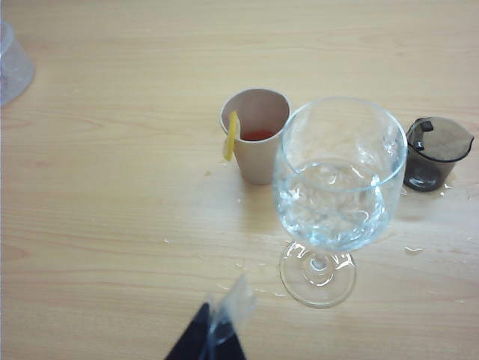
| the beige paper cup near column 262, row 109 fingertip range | 308 millimeters |
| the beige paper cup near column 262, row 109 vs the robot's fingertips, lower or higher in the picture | higher |
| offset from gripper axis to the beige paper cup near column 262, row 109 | right 25 millimeters, then down 34 millimeters |
